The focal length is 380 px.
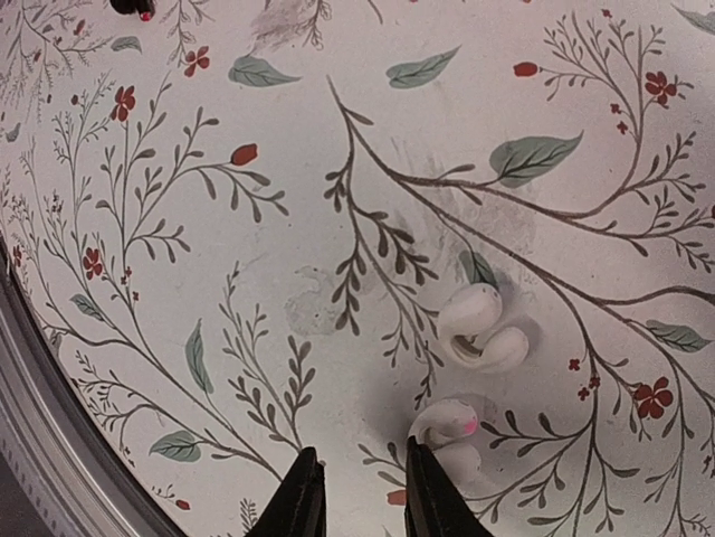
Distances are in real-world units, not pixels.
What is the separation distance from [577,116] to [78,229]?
216 millimetres

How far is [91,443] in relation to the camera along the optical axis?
0.16m

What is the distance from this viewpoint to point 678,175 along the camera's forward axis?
91mm

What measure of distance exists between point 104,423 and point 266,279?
125 millimetres

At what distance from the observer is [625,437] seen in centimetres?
9.5

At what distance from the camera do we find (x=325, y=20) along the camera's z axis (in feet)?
0.39

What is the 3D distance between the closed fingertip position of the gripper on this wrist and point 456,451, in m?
0.03

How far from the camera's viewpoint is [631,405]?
9.5cm

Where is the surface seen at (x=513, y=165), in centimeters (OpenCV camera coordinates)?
(4.6, -3.0, 10.5)

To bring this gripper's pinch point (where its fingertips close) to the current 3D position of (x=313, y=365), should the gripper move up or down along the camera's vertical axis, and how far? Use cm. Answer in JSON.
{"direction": "up", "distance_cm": 2.0}

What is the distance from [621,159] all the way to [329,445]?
5.29 inches

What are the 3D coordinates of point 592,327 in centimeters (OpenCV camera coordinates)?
(7.1, 1.8, 10.0)

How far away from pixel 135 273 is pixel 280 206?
74mm

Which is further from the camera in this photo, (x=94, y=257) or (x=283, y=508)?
(x=94, y=257)

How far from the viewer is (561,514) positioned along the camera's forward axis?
100mm

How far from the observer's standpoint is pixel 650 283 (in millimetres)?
94

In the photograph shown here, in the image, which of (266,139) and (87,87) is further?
(87,87)

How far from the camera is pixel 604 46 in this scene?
9.5 centimetres

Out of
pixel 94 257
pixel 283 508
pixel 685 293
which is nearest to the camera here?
pixel 283 508

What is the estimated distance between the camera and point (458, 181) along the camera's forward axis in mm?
110

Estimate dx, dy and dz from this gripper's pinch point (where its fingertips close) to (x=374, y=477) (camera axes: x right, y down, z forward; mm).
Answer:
(4, 20, 24)

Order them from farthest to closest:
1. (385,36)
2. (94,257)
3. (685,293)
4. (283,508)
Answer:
(94,257) > (385,36) > (685,293) > (283,508)

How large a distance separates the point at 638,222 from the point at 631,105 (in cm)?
3.9

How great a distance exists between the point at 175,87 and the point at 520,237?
0.15m

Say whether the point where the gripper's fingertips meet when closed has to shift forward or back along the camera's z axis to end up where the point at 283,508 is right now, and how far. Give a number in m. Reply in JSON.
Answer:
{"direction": "back", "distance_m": 0.030}

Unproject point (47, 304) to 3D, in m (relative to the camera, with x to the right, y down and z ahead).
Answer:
(-0.174, 0.022, 0.163)
